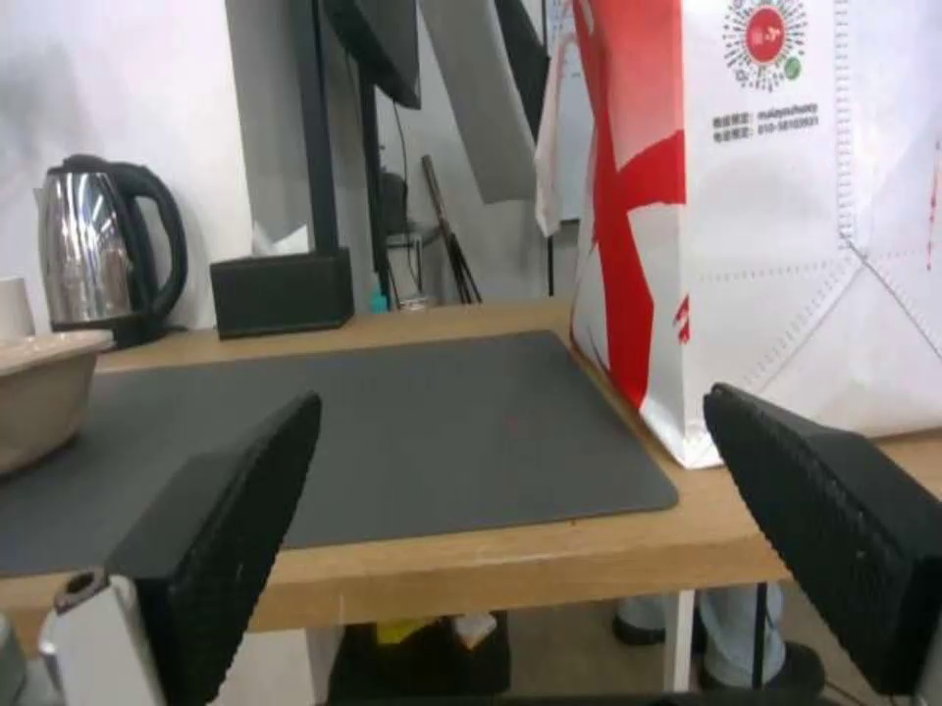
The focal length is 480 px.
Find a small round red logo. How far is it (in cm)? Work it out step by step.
Pixel: (764, 32)
Edge pixels: (747, 28), (784, 41)
Size in pixels = √((784 − 747)² + (41 − 28)²) = 39 px
Real size ≈ 2.3 cm
Distance from the camera = focal length × real size ÷ size in pixels = 480 × 2.3 ÷ 39 = 28.3 cm
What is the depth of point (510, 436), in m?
0.399
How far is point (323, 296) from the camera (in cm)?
90.0
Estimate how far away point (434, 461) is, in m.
0.367
